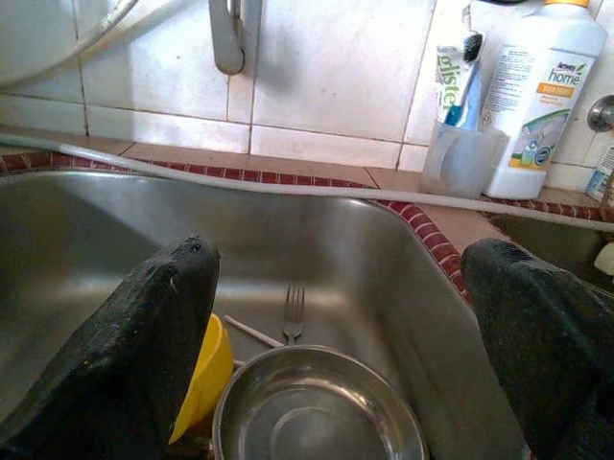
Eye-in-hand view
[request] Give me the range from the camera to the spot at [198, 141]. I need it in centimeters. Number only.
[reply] 46.0
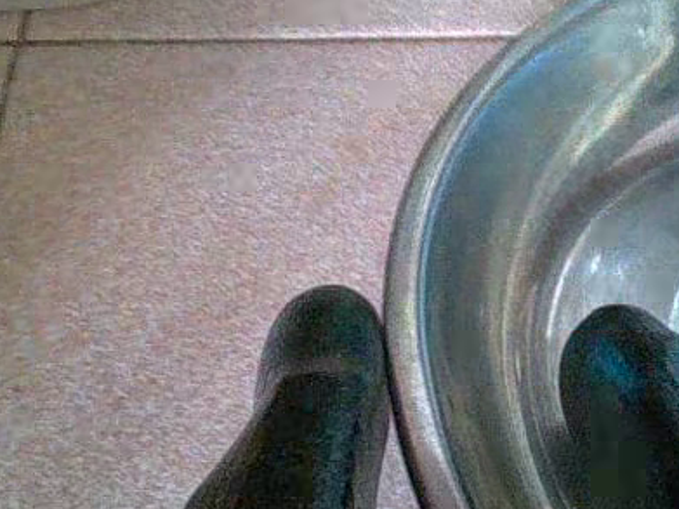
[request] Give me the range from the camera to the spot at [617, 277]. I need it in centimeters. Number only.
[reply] 12.8
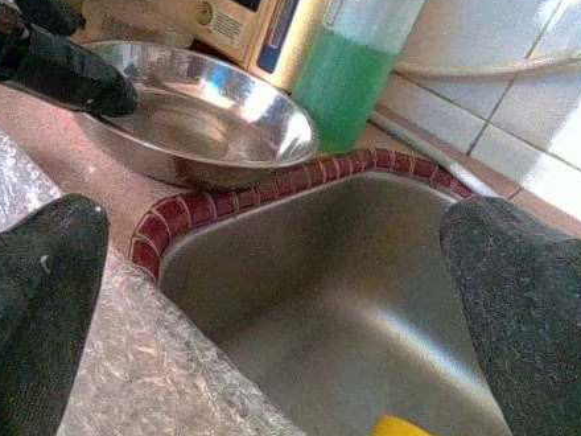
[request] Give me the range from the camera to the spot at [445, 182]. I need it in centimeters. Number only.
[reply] 45.1
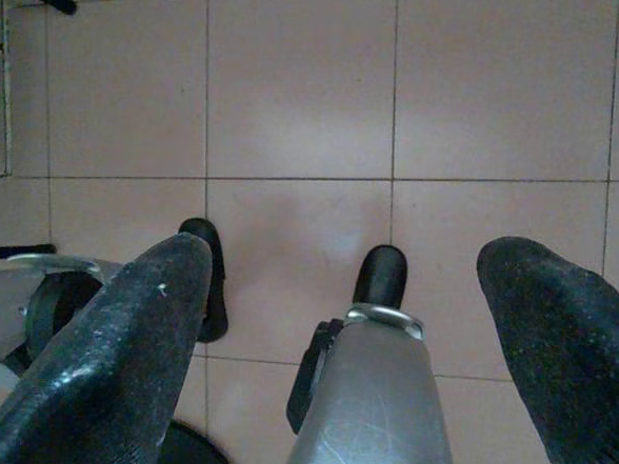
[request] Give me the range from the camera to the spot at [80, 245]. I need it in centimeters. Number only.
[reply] 72.3
